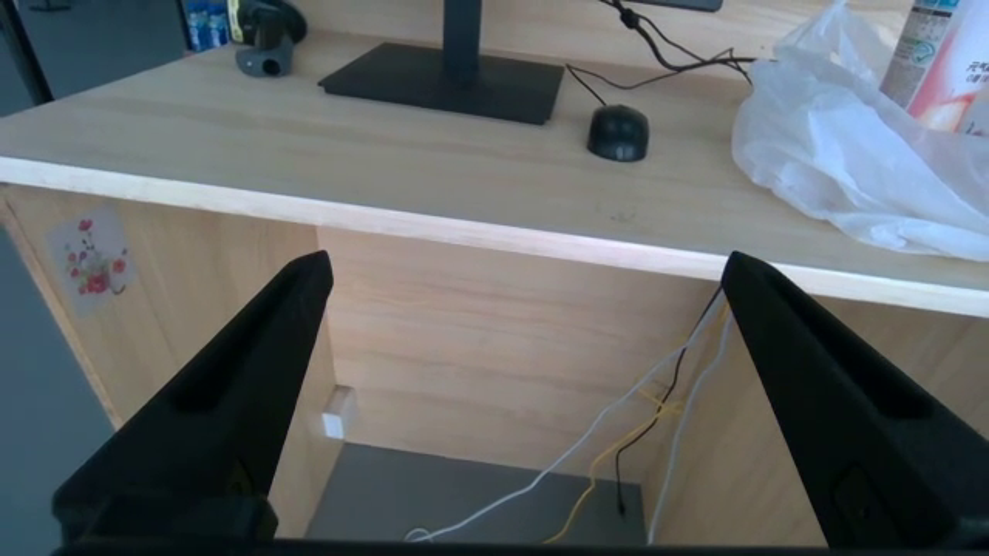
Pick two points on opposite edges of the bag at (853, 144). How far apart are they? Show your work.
Physical size ~ 22.1 cm
Endpoints: (766, 61), (977, 262)
Apparent size = sqrt((977 - 766)**2 + (262 - 61)**2) = 291 px
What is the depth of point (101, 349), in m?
0.481
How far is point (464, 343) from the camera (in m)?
0.979
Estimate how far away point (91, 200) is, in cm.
43.0
